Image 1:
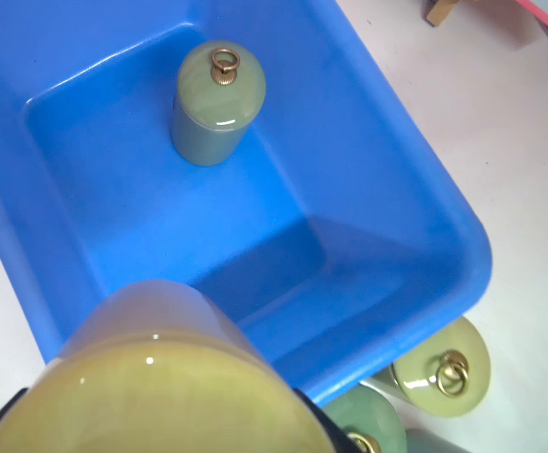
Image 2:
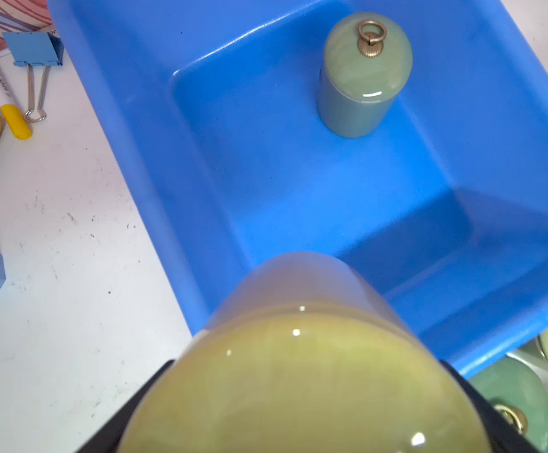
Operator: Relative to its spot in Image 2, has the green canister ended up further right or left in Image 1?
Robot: Left
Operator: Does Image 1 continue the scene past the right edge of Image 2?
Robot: Yes
